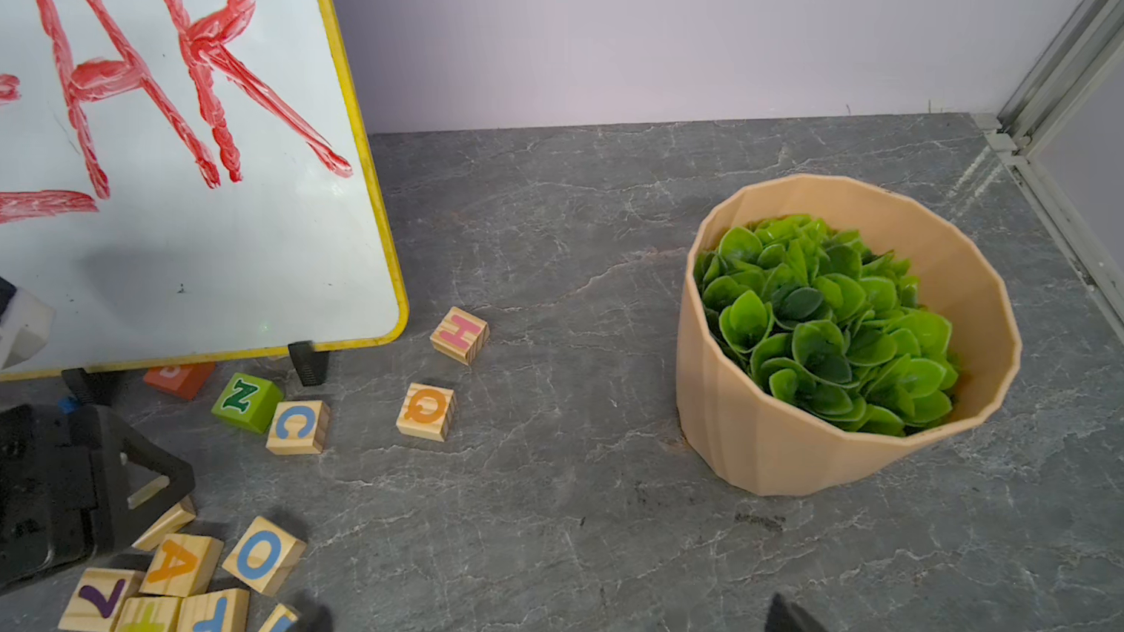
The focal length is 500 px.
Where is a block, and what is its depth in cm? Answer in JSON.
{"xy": [179, 564], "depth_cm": 27.9}
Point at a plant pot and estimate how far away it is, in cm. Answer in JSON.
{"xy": [834, 414], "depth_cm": 19.9}
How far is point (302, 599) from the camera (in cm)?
28.2
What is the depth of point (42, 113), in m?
0.261
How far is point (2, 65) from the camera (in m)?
0.249
